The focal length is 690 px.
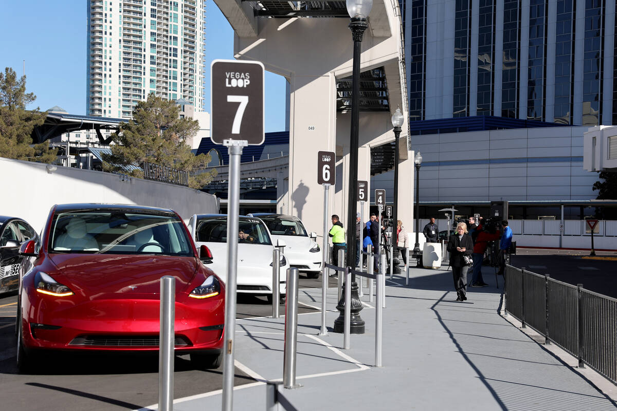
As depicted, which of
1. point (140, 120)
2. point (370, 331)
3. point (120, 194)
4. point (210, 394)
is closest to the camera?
point (210, 394)

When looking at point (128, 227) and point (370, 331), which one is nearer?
point (128, 227)

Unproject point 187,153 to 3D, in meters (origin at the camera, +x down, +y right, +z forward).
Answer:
(-5.07, -11.88, 67.88)

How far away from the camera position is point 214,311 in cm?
650

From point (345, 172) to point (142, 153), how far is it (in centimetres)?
3322

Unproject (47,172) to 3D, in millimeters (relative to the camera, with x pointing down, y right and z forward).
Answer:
(-1045, -8236, 21797)

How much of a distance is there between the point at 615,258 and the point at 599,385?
31.3 m

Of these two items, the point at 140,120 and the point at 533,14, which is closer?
the point at 140,120

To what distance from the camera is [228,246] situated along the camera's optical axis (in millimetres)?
4625

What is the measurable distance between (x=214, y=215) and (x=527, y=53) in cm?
7191

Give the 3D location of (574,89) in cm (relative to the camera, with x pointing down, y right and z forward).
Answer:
(-1276, 2910, 7581)

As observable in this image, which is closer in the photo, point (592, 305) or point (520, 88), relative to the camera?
point (592, 305)

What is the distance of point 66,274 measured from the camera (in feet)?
20.9

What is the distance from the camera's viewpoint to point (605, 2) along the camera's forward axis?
7288 centimetres

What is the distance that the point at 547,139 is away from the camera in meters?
66.1

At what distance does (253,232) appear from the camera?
549 inches

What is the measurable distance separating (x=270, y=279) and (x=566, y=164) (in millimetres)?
59124

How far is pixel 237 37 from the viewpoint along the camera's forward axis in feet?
68.3

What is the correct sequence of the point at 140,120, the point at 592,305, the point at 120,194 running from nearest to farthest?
the point at 592,305 → the point at 120,194 → the point at 140,120

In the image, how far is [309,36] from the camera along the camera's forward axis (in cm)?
2097

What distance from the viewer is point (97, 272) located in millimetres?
6473

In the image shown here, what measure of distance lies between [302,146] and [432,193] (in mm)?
51971

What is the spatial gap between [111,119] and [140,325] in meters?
73.5
